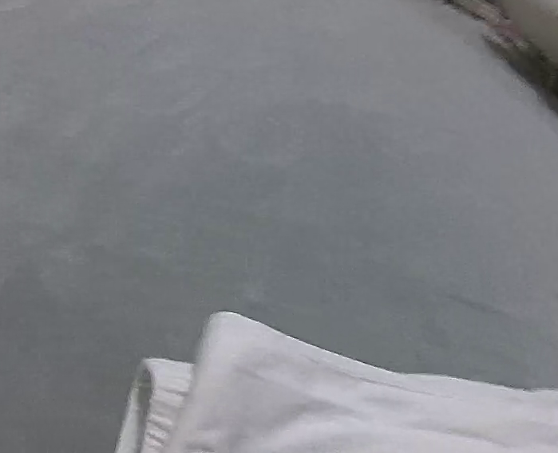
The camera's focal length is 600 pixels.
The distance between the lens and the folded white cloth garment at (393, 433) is 206 mm.
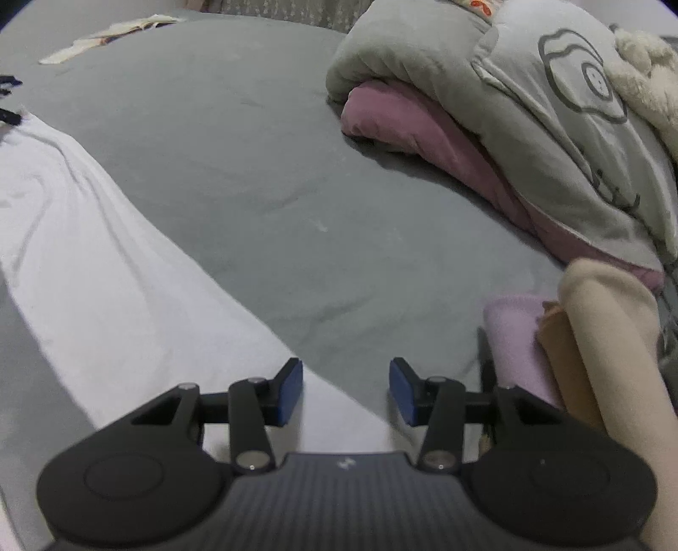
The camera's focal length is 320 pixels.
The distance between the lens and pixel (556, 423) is 65 mm.
